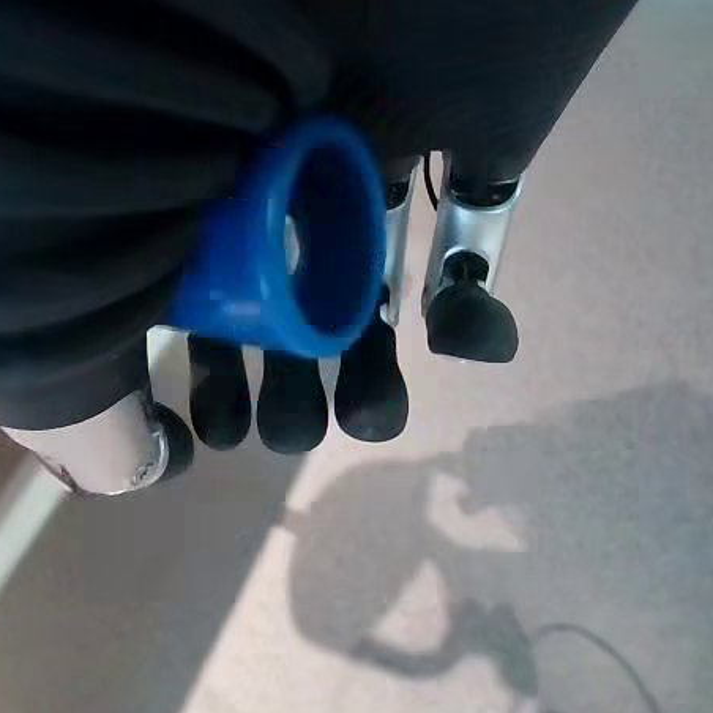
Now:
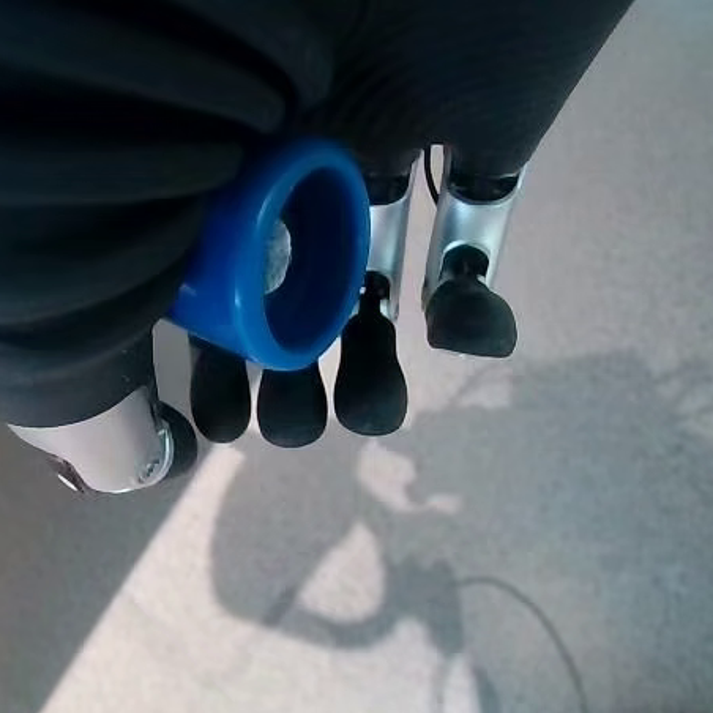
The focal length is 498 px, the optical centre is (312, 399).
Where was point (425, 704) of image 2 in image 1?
out of view
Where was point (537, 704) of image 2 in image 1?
out of view
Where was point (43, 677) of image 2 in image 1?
out of view
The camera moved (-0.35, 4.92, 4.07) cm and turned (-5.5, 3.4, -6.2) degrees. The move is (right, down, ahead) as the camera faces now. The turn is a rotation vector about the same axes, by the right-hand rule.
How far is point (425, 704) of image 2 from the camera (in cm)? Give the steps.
Same point in image 1: out of view, so can't triangulate
Depth ~ 35.1 cm
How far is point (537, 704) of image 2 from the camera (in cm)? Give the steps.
Same point in image 1: out of view, so can't triangulate
Depth ~ 33.4 cm
